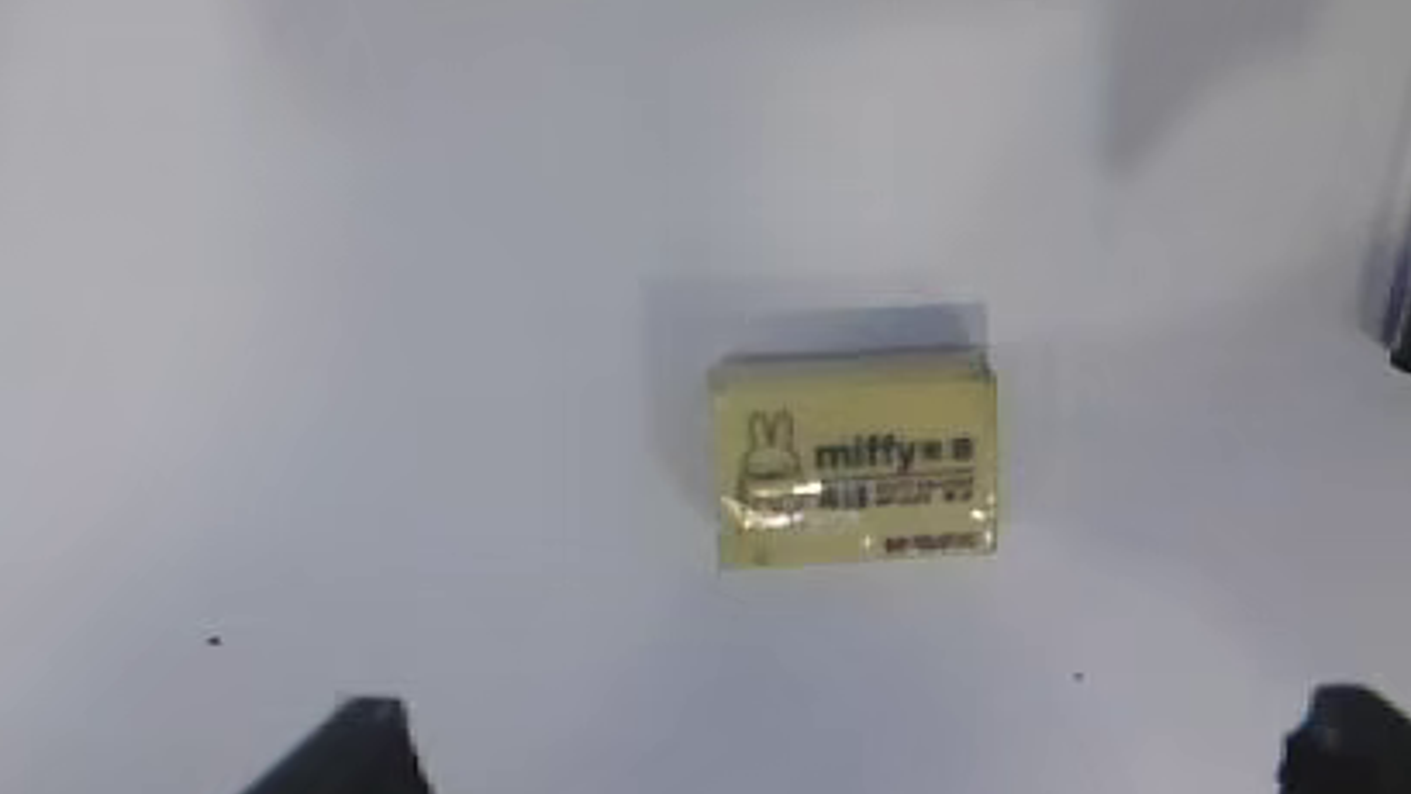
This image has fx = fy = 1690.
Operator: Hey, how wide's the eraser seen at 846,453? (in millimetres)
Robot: around 30 mm
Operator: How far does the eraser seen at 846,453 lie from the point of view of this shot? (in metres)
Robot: around 0.183 m
